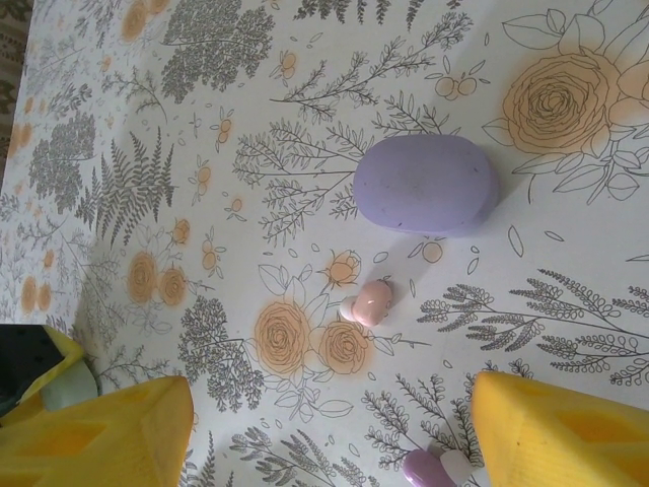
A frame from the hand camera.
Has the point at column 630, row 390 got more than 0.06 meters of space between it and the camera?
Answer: Yes.
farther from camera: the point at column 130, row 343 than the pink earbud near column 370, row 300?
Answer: Yes.
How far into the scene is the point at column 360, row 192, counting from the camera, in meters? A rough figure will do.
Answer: 0.17 meters.
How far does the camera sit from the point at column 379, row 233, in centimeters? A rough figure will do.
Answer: 19 centimeters.
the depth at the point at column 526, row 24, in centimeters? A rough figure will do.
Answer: 17 centimeters.
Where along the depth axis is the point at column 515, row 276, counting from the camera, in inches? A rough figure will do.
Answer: 6 inches.
